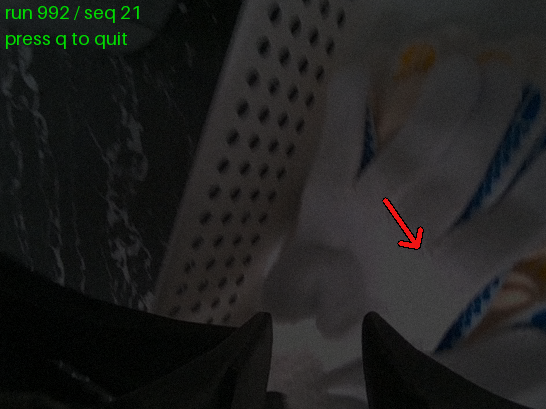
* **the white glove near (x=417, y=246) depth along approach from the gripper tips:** 2.0 inches.
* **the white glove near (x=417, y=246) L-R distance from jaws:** 1.7 inches to the right.
